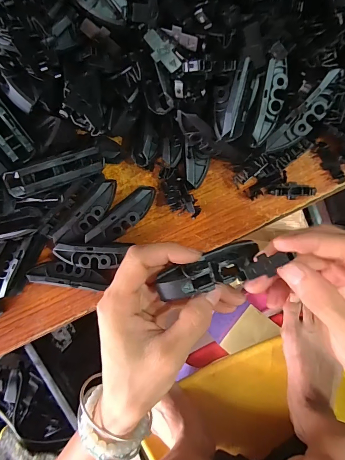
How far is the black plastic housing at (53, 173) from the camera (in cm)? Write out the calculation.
Edge pixels: (6, 188), (102, 156)
Real size ≈ 7.5 cm
Size in pixels = √((102 - 6)² + (188 - 156)²) = 101 px
Focal length ≈ 310 px
Distance from the camera = focal length × real size / size in pixels = 310 × 7.5 / 101 = 23.0 cm
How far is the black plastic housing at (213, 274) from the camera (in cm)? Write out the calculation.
Edge pixels: (155, 284), (258, 252)
Real size ≈ 7.0 cm
Size in pixels = √((258 - 155)² + (284 - 252)²) = 108 px
Distance from the camera = focal length × real size / size in pixels = 310 × 7.0 / 108 = 20.1 cm
